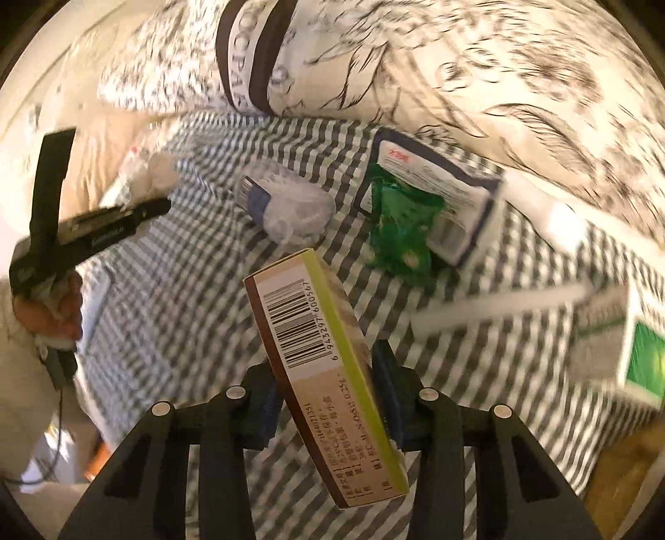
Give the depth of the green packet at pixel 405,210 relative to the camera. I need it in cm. Roughly 16.7cm.
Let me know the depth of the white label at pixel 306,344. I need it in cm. 8.5cm, roughly.
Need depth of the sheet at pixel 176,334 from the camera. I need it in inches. 9.0in.
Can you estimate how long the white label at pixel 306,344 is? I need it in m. 0.038m or so.
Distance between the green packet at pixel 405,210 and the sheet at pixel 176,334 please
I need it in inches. ~9.7in
